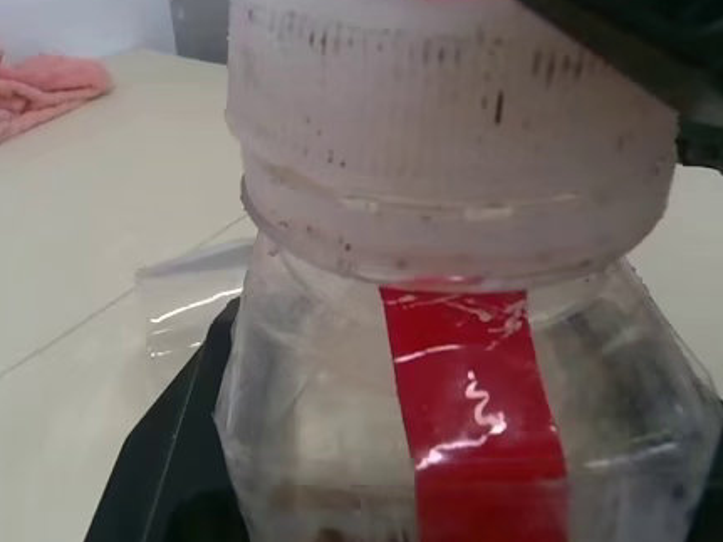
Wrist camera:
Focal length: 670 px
Looking at this photo, what's the depth of the surface at (x=215, y=338)?
(A) 0.19 m (B) 0.07 m (C) 0.12 m (D) 0.31 m
Answer: (B)
Tell me the distance from the viewpoint to the surface at (x=530, y=41).
(A) 0.05 m (B) 0.08 m (C) 0.04 m (D) 0.02 m
Answer: (A)
how far is the surface at (x=103, y=74) from the surface at (x=530, y=41) in real life
(A) 0.68 m (B) 1.39 m (C) 2.82 m (D) 5.75 m
Answer: (A)
Compare the surface at (x=116, y=328) with the surface at (x=103, y=74): which one is closer to the camera?
(A) the surface at (x=116, y=328) (B) the surface at (x=103, y=74)
Answer: (A)
From where this photo was taken, how far away is the surface at (x=83, y=364)?
(A) 0.33 m (B) 0.16 m
Answer: (A)
